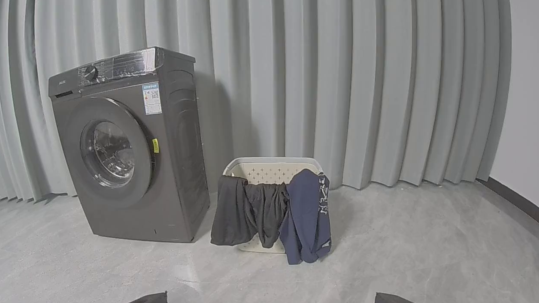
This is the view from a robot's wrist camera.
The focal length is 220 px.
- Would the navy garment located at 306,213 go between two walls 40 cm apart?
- yes
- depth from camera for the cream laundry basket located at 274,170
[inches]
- 40.5 in
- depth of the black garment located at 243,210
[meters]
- 0.797 m
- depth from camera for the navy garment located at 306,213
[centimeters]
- 77.1 cm
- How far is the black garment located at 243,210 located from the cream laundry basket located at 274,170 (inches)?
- 12.0 in
